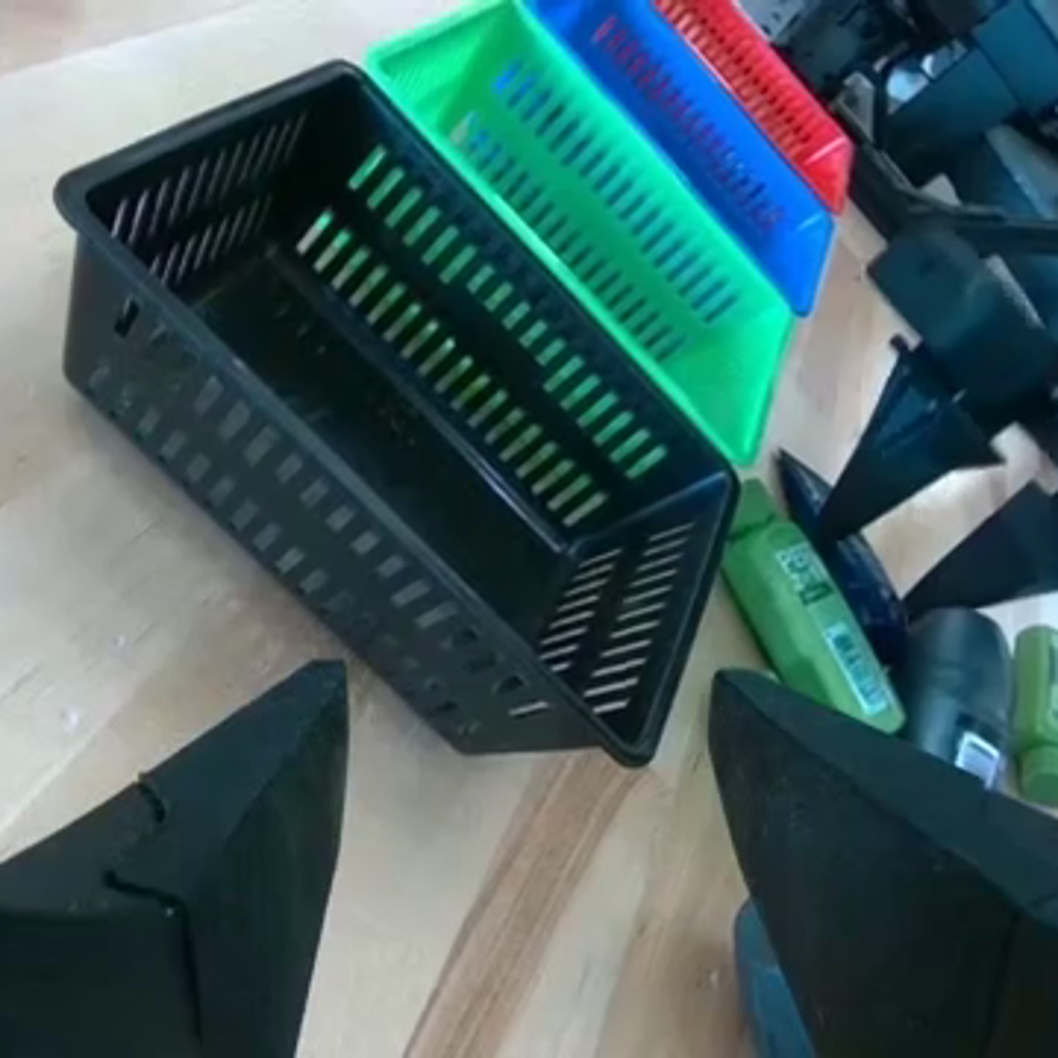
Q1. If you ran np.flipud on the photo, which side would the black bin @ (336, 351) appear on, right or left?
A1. left

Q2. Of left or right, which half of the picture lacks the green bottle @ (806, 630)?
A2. left

